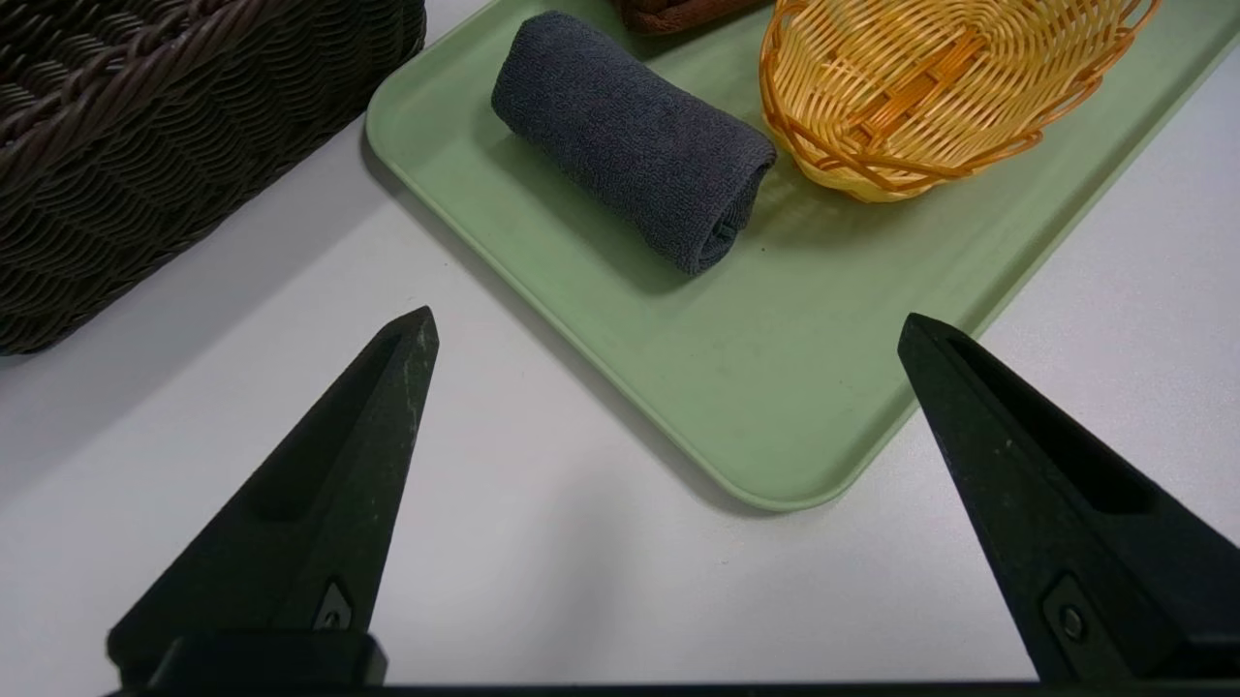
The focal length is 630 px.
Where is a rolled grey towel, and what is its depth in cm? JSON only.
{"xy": [630, 136], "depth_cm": 23.2}
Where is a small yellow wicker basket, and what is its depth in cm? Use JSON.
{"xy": [930, 87], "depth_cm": 27.3}
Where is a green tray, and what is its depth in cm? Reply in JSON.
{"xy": [776, 387], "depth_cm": 24.5}
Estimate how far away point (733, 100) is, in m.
0.292
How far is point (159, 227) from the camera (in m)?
0.257
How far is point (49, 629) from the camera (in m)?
0.226
